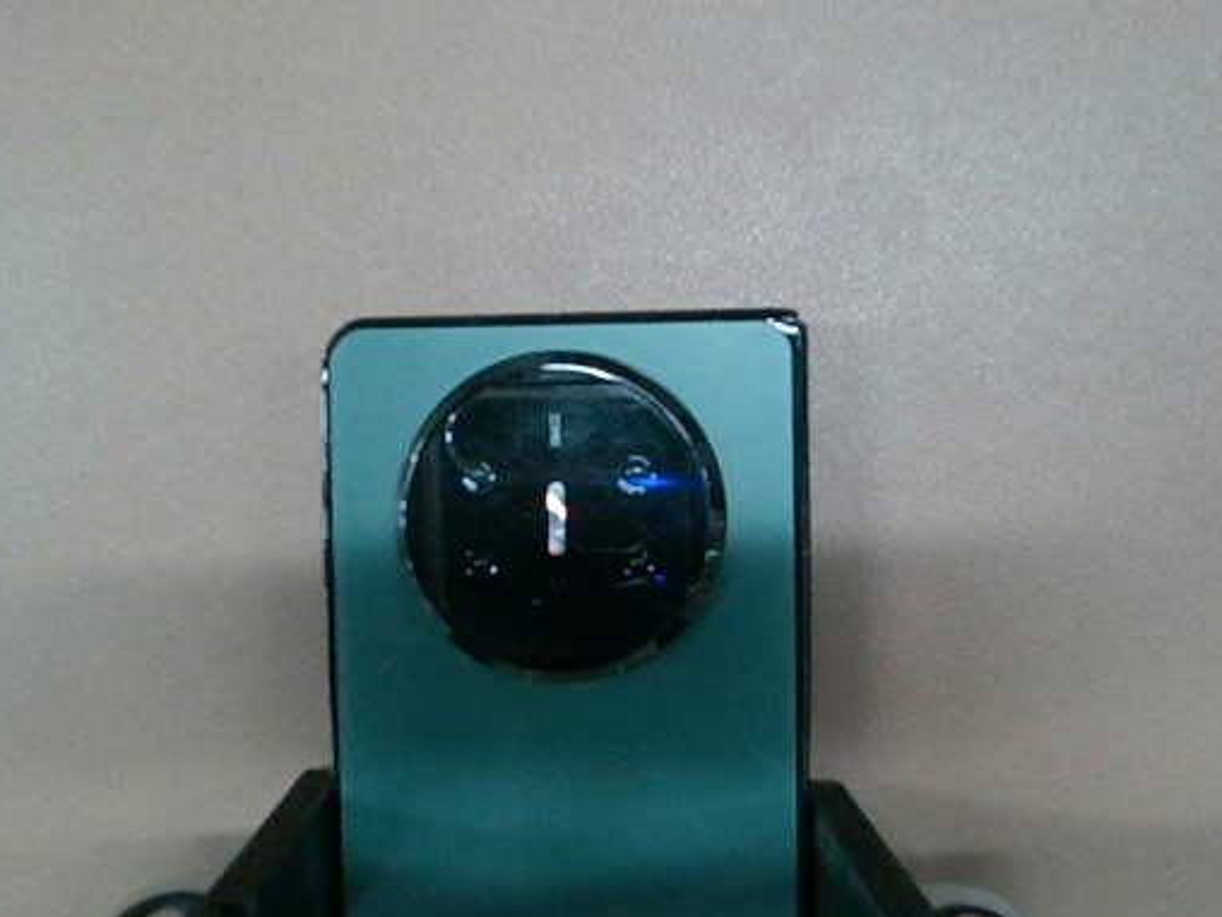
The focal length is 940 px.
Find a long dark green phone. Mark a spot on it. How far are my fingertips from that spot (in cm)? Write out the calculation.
Where the fingertips would meet: at (576, 806), depth ≈ 16.4 cm
Long dark green phone: at (566, 497), depth ≈ 12.9 cm
Forward = object depth − fingertip depth = 12.9 − 16.4 = -3.5 cm
Right of the fingertips ≈ 0.1 cm
Down from the fingertips ≈ -5.6 cm
Total distance = √(forward² + right² + down²) = √((-3.5)² + 0.1² + (-5.6)²) = 6.6 cm
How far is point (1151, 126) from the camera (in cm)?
13.8
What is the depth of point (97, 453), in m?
0.15
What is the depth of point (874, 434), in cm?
14.2
